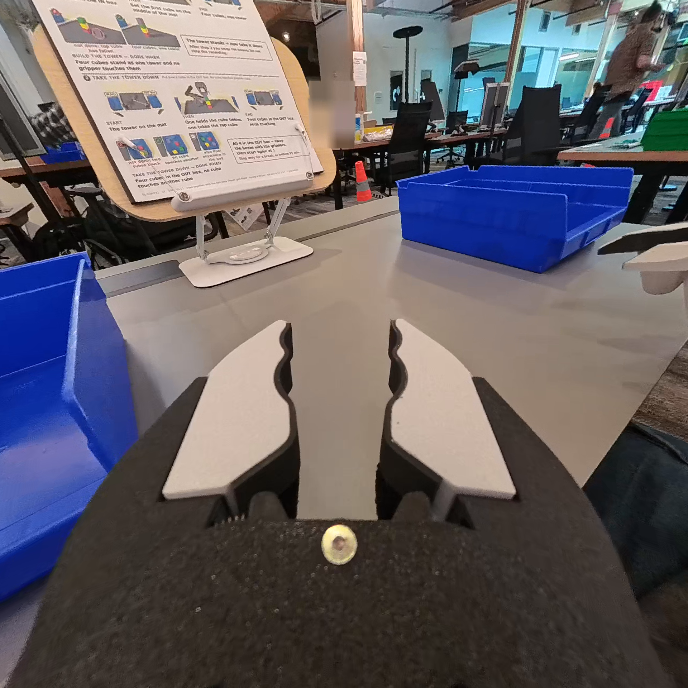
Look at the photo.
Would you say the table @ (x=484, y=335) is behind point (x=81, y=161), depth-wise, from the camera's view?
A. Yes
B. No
B. No

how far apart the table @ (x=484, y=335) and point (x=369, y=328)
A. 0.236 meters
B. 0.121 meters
B. 0.121 meters

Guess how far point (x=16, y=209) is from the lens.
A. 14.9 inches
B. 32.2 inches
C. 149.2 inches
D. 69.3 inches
D. 69.3 inches

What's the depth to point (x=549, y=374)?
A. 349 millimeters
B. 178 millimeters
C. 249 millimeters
C. 249 millimeters

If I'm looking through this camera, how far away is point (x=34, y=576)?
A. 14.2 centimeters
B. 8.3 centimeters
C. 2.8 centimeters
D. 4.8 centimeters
A. 14.2 centimeters

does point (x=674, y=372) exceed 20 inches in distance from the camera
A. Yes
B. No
A. Yes

